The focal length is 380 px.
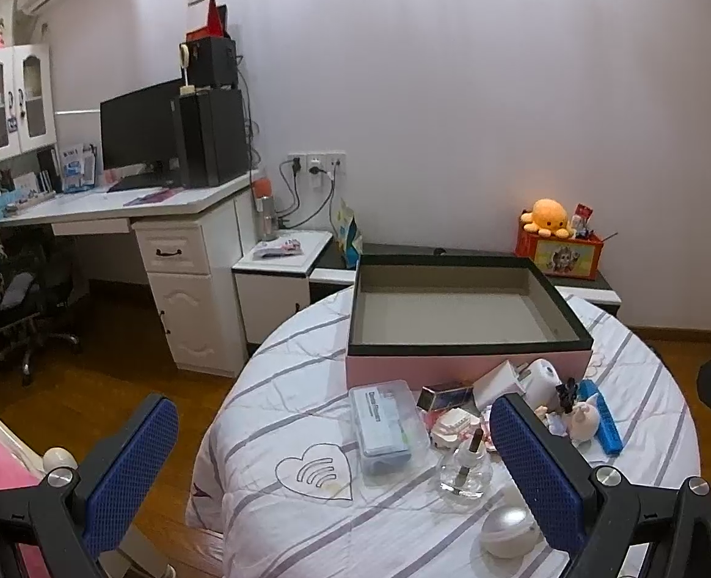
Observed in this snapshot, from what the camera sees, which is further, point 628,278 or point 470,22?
point 628,278

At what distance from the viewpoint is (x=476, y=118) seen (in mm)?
1314

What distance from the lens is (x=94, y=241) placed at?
1.96 meters

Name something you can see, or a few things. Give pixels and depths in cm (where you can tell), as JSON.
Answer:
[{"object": "white desk", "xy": [120, 207], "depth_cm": 116.6}, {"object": "clear plastic box", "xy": [386, 427]}, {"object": "pearl-white ball", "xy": [508, 531], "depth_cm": 21.0}, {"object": "glass bottle", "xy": [465, 473]}, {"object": "striped cloth", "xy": [340, 558], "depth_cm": 22.5}]

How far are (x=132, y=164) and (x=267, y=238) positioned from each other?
2.485 ft

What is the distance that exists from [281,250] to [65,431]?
1.16 metres

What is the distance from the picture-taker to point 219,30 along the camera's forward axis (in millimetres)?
1117

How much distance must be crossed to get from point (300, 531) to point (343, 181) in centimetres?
142.9

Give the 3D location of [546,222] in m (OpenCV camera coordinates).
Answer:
(0.706, -0.243, 1.242)

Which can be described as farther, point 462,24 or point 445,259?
point 462,24

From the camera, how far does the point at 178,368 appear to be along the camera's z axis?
147.4 centimetres

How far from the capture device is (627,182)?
1.27 metres

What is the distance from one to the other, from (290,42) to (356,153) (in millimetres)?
557

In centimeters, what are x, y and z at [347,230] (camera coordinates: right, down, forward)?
(-2.7, -20.9, 134.0)

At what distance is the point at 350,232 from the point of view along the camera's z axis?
1.34 m

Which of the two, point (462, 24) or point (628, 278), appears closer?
point (462, 24)

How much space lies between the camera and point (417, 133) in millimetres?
1385

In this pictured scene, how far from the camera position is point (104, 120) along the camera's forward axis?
4.551ft
